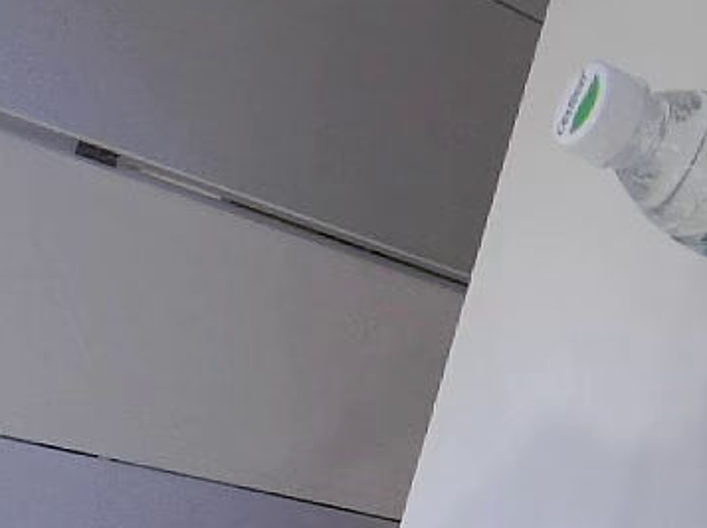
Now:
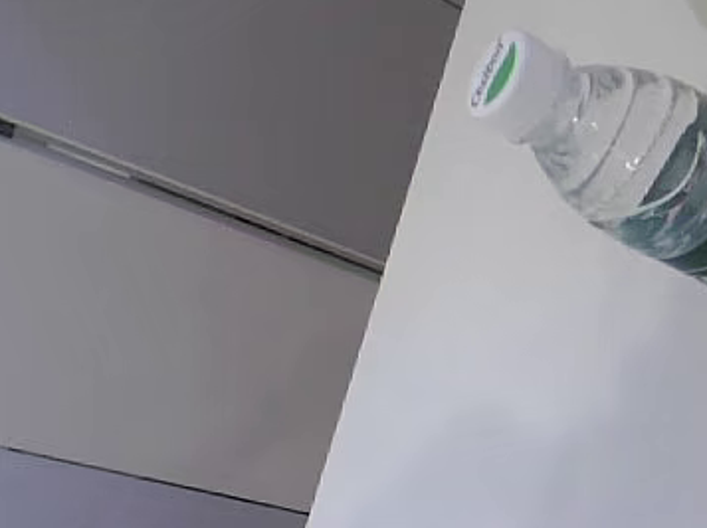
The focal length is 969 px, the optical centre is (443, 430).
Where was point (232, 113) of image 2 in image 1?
[318, 136]
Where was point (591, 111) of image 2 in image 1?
[671, 135]
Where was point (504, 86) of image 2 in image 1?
[588, 115]
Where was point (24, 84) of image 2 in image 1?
[125, 117]
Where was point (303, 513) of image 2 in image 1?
[395, 520]
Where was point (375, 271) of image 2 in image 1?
[459, 283]
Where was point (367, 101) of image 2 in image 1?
[447, 118]
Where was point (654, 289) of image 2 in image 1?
out of view
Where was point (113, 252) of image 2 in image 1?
[209, 273]
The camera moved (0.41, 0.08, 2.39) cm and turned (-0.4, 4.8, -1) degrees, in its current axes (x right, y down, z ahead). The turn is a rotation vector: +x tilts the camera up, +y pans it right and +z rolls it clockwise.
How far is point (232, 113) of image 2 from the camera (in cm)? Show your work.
In image 1: (318, 136)
Lens distortion: small
With the camera's turn undone = (318, 136) rotated by (0.4, -4.8, 1) degrees = (239, 121)
Parallax in y = 121 − 113 = 8 px, too small to triangulate
Estimated depth ≈ 125.1 cm
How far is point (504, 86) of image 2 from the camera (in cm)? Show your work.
In image 1: (588, 115)
Lens distortion: small
With the camera's turn undone = (588, 115) rotated by (0.4, -4.8, 1) degrees = (512, 112)
Parallax in y = 112 − 86 = 26 px
Pixels from centre = 112 − 430 = -318 px
Depth = (focal length × move down − pixels from centre × move ahead) / parallax = (969 × 0.08 − (-318) × 2.39) / 26 = (77.52 − (-760.02)) / 26 = 837.54 / 26 = 32.2 cm
